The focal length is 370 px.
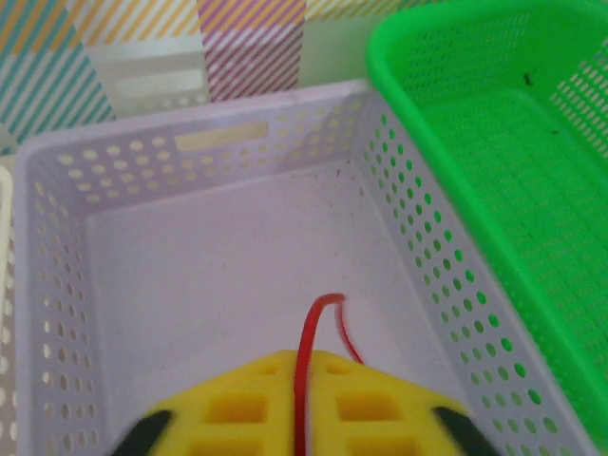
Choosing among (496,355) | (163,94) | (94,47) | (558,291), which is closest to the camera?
(496,355)

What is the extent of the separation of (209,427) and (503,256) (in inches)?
7.78

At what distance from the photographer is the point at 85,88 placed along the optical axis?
0.306m

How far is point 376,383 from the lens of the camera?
73 millimetres

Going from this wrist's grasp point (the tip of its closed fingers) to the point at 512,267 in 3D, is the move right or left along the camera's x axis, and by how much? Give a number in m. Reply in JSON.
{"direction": "right", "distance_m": 0.118}

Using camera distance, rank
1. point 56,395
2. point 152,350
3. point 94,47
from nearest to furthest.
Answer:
point 56,395
point 152,350
point 94,47

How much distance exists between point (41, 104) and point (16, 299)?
0.646 ft

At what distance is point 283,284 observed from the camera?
0.286 m

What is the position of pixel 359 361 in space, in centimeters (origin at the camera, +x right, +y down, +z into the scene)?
(4.3, 9.4, 26.5)

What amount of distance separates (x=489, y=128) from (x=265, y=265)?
0.890ft

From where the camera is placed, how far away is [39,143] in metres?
0.229

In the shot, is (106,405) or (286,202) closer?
(106,405)

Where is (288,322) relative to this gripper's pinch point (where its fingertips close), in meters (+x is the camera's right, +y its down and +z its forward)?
(-0.008, 0.033, 0.181)

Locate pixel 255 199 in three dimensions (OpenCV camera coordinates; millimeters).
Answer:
(-37, -26, 317)

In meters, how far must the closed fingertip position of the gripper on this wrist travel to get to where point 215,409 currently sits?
0.029

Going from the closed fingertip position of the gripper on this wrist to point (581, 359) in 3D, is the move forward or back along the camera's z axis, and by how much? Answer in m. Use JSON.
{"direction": "forward", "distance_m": 0.092}

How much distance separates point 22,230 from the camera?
8.02 inches

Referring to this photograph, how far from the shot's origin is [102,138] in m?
0.237

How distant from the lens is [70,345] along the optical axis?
0.218 metres

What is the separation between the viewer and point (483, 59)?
14.22 inches

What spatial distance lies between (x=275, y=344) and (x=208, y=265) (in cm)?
7.9

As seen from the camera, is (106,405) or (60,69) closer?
(106,405)

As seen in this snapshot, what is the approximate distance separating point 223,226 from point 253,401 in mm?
240

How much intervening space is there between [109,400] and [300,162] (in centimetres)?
22.7

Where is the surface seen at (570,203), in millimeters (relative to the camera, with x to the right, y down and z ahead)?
(255, -24, 346)

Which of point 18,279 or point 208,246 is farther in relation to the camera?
point 208,246

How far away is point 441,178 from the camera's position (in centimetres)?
23.6
